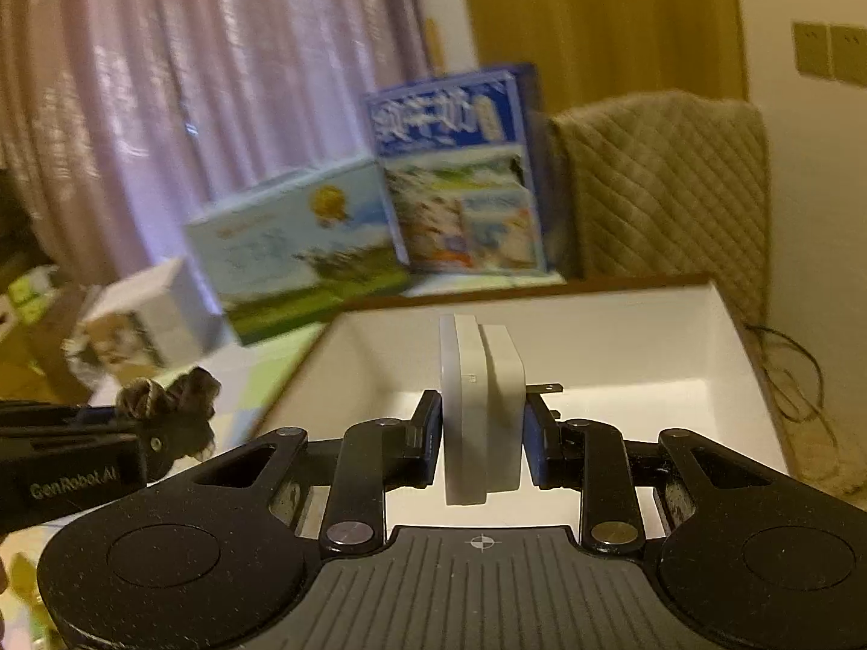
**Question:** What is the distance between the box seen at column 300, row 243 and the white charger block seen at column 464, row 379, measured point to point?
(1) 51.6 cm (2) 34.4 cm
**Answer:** 1

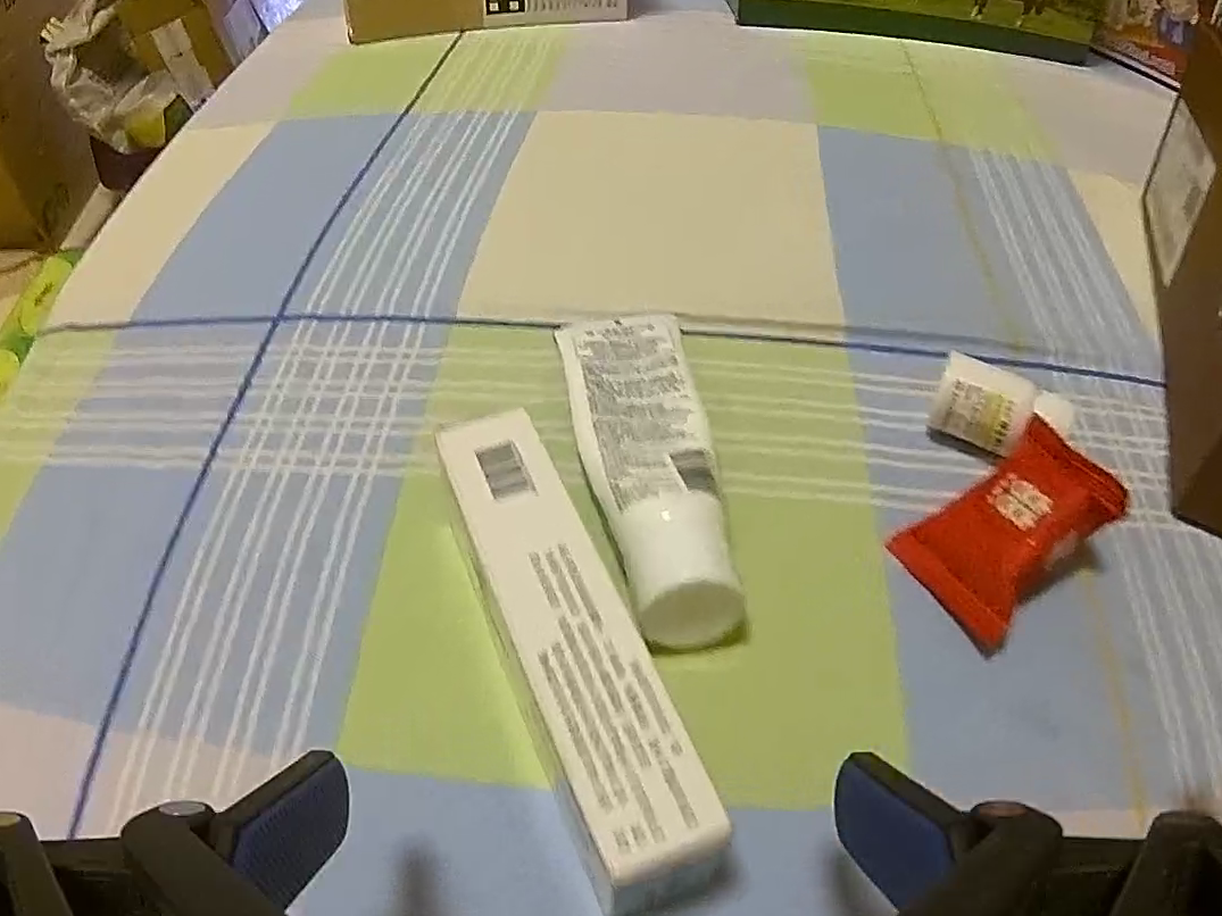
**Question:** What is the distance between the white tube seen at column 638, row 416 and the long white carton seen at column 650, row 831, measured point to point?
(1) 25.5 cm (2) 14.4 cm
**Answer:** 2

